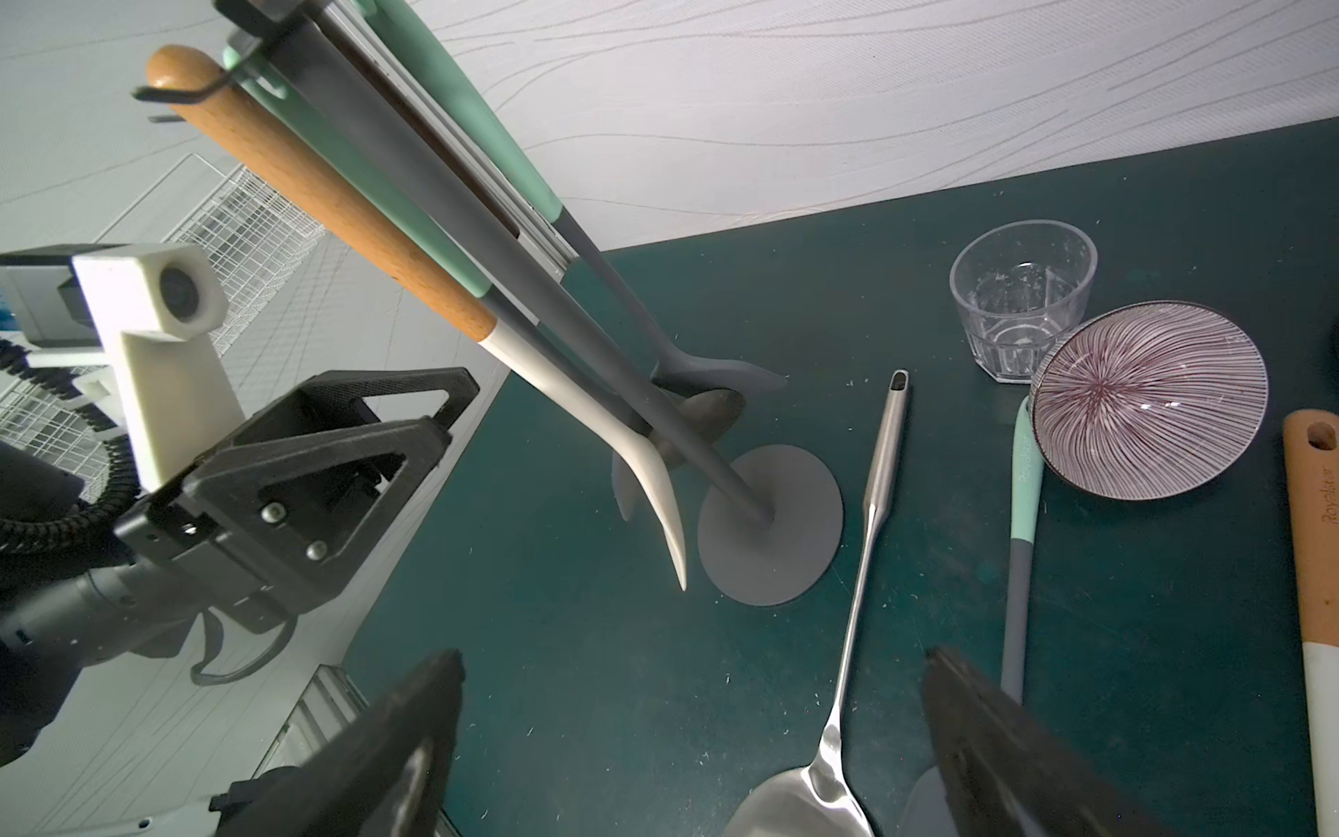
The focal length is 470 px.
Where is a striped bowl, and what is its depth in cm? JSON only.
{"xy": [1151, 388], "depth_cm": 27.9}
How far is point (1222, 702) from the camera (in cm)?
24.1
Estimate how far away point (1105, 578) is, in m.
0.29
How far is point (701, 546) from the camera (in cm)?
44.7
